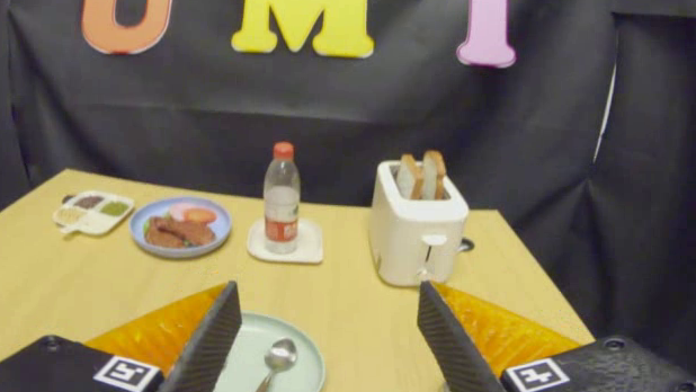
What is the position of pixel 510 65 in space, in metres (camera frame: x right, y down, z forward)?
(0.431, -0.368, 0.819)

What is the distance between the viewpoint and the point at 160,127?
862 mm

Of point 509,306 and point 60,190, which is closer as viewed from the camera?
point 509,306

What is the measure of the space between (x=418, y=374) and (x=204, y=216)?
20.75 inches

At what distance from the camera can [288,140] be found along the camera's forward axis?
35.14 inches

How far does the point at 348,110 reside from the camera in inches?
33.96

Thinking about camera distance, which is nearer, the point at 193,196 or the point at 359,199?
the point at 193,196

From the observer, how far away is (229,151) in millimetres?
903

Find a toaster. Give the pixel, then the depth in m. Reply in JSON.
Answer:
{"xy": [416, 229], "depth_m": 0.531}

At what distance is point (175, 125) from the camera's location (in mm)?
863

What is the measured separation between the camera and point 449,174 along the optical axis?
3.145 ft

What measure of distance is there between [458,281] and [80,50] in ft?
3.73

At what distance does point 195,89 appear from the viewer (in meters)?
0.82

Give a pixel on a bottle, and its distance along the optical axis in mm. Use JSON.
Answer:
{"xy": [282, 199], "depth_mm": 599}

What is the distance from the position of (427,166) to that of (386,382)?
1.348 feet

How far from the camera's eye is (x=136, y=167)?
35.52 inches

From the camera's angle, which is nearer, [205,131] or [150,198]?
[150,198]

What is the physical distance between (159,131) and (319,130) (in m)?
0.44

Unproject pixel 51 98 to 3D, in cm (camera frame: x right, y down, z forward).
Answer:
(-91.0, -28.2, 79.1)

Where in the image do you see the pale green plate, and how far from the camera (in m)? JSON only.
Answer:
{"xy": [294, 389], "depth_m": 0.384}
